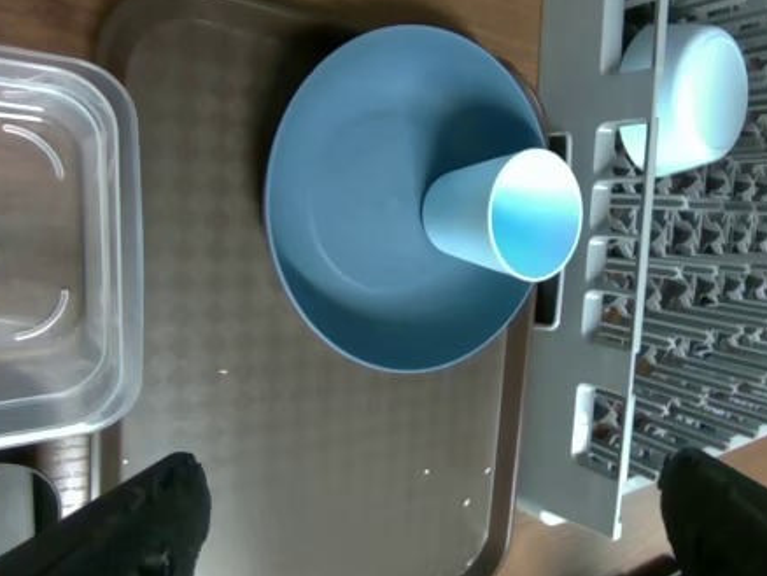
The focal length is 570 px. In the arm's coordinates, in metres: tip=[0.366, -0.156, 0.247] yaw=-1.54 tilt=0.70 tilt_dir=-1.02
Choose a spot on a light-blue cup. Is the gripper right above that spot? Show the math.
Light-blue cup: at (520, 209)
Going straight down, the gripper lands at: (141, 290)
Error right in the picture ≈ 0.213 m
Error up in the picture ≈ 0.045 m
Picture right, in the arm's axes = (cos(yaw), sin(yaw)) = (cos(-1.54), sin(-1.54)) = (0.031, -1.000)
Picture up, in the arm's axes = (-sin(yaw), cos(yaw)) = (1.000, 0.031)
Move = error right × picture right + error up × picture up = 0.213 × (0.031, -1.000) + 0.045 × (1.000, 0.031) = (0.052, -0.212) m
Goal = tip + move = (0.366, -0.156) + (0.052, -0.212) = (0.418, -0.368) m
Distance to move = √(0.052² + (-0.212)²) = 0.218 m
Lined up (within 0.02 m)? 0.218 ≥ 0.02, so no
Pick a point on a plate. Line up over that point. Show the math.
Plate: at (408, 109)
Going straight down, the gripper lands at: (141, 290)
Error right in the picture ≈ 0.162 m
Error up in the picture ≈ 0.109 m
Picture right, in the arm's axes = (cos(yaw), sin(yaw)) = (cos(-1.54), sin(-1.54)) = (0.031, -1.000)
Picture up, in the arm's axes = (-sin(yaw), cos(yaw)) = (1.000, 0.031)
Move = error right × picture right + error up × picture up = 0.162 × (0.031, -1.000) + 0.109 × (1.000, 0.031) = (0.114, -0.159) m
Goal = tip + move = (0.366, -0.156) + (0.114, -0.159) = (0.480, -0.315) m
Distance to move = √(0.114² + (-0.159)²) = 0.196 m
Lined up before the move (within 0.02 m)? 0.196 ≥ 0.02, so no
